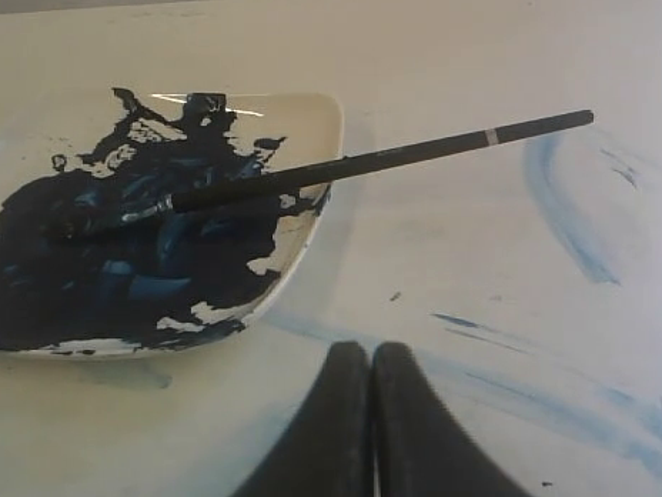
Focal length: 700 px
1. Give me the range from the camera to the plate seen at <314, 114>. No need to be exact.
47 cm
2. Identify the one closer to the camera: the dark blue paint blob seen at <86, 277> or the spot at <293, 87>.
the dark blue paint blob seen at <86, 277>
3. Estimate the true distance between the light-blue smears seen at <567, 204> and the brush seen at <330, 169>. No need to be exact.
14 cm
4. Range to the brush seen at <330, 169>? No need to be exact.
40 cm
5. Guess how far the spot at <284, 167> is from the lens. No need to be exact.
45 cm
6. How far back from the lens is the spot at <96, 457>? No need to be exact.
30 cm
